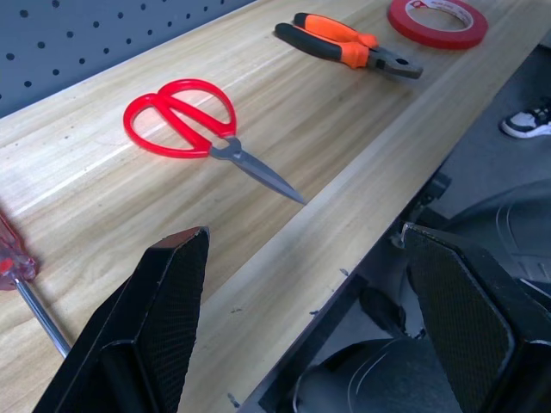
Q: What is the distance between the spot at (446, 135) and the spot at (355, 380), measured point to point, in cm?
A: around 21.8 cm
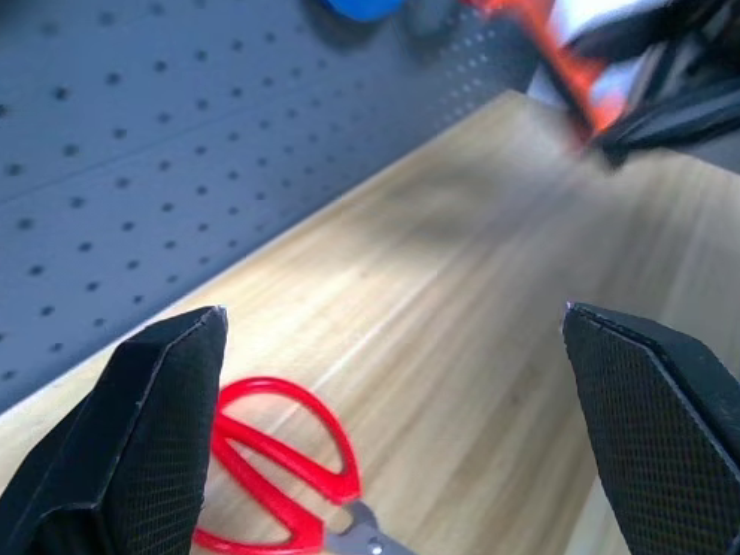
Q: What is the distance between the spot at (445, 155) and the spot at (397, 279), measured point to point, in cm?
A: around 17.5 cm
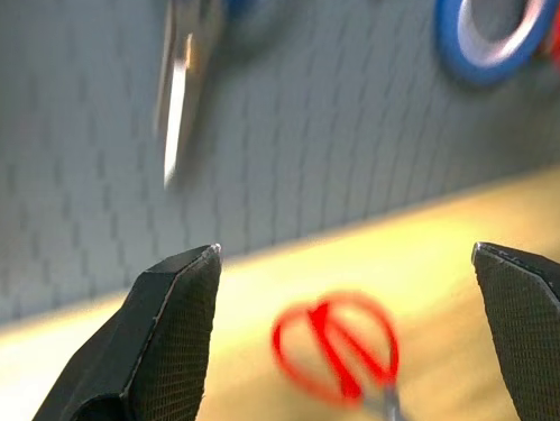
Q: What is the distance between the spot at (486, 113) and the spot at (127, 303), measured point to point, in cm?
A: around 42.9 cm
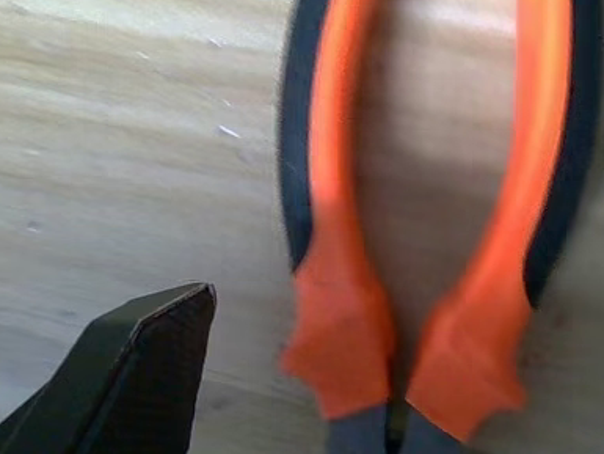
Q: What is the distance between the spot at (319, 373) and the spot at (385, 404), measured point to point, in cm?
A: around 1.3 cm
